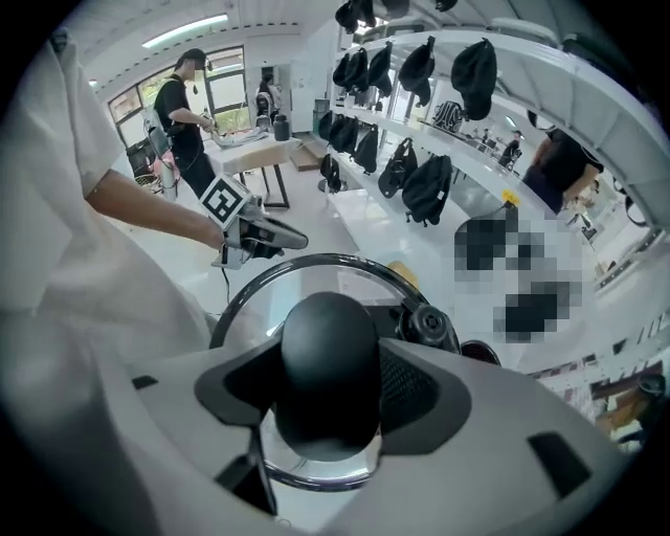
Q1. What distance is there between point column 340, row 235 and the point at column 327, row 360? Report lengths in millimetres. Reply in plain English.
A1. Straight-line distance, point column 340, row 235 to the point at column 327, row 360: 1532 mm.

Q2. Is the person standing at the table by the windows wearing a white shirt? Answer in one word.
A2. No

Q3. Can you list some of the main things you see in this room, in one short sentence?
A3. I see white shelves, rows of dark caps or bags, a table, windows, a ceiling light and several people.

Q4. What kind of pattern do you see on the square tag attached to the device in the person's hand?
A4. It has a black-and-white, blocky square marker pattern.

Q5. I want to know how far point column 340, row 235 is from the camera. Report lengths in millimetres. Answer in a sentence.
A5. The depth of point column 340, row 235 is 1578 mm.

